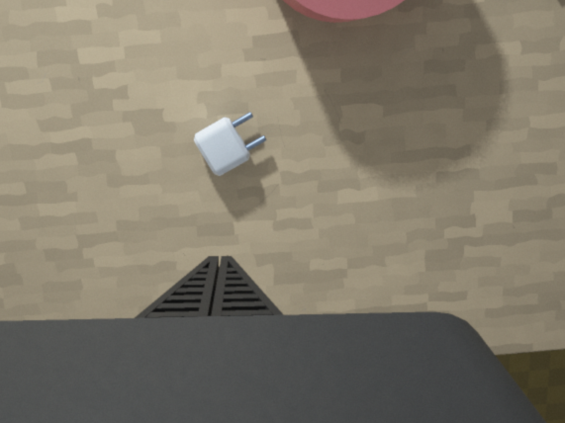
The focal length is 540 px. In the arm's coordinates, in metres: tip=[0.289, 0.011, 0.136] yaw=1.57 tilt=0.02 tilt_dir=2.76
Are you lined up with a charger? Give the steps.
Charger: at (225, 144)
Where the gripper would land: (234, 140)
Error right in the picture ≈ -0.006 m
Error up in the picture ≈ -0.003 m
Picture right, in the arm's axes = (cos(yaw), sin(yaw)) = (cos(1.57), sin(1.57)) = (0.001, 1.000)
Picture up, in the arm's axes = (-sin(yaw), cos(yaw)) = (-1.000, 0.001)
Move = error right × picture right + error up × picture up = -0.006 × (0.001, 1.000) + (-0.003) × (-1.000, 0.001) = (0.003, -0.006) m
Target = tip + move = (0.289, 0.011) + (0.003, -0.006) = (0.292, 0.005) m
Length of the move = √(0.003² + (-0.006)²) = 0.007 m
Lined up (within 0.02 m)? 0.007 < 0.02, so yes
